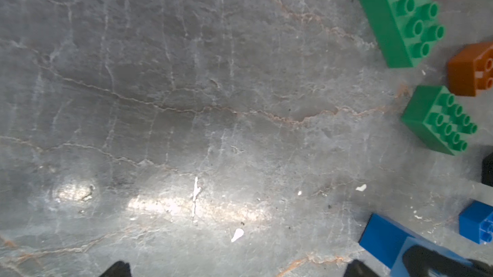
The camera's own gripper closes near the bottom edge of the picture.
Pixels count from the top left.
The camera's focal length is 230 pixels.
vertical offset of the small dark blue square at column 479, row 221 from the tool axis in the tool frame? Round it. 0.10 meters down
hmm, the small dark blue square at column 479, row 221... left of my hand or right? right
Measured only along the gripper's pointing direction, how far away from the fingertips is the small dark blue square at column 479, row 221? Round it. 0.12 meters
